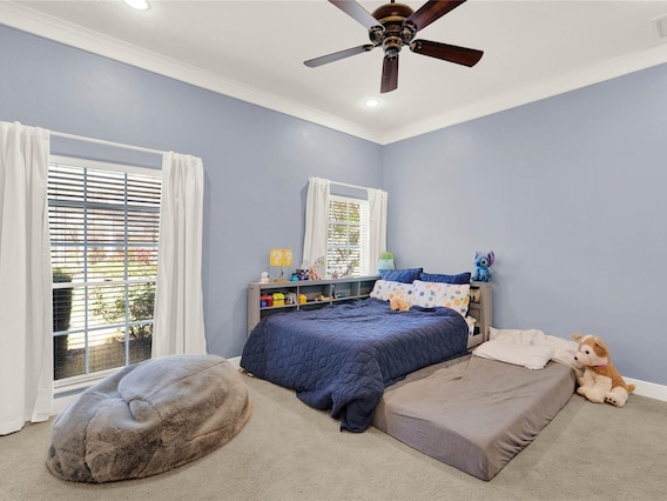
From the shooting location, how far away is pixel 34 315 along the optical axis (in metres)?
2.56

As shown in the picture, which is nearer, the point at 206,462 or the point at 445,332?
the point at 206,462

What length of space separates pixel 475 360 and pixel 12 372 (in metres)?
3.56

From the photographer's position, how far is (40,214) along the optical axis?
259cm

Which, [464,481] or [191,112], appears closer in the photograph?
[464,481]

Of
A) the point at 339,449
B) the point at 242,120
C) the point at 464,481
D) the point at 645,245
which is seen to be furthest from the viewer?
the point at 242,120

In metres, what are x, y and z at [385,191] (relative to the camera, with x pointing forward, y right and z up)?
(5.14, 0.78, 0.87)

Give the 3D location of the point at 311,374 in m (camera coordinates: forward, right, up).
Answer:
(2.78, -0.17, -0.98)

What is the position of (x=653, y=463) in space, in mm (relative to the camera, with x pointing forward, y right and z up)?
(1957, 1842, -1225)

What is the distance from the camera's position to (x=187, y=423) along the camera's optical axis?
2.04 metres

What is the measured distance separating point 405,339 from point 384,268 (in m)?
2.05

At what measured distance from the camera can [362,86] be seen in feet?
11.9

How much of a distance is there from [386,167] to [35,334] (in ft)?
14.1

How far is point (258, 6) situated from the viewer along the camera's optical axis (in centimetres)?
250

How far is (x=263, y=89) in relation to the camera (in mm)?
3798

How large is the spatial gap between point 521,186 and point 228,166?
310cm

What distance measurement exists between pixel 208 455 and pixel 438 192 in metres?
3.75

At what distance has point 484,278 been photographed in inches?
152

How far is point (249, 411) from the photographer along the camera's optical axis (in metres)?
2.62

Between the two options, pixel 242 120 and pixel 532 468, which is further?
pixel 242 120

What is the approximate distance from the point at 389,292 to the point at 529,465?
96.0 inches

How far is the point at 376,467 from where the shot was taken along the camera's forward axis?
6.47ft

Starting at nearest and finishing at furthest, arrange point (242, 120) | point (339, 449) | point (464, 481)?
point (464, 481) < point (339, 449) < point (242, 120)
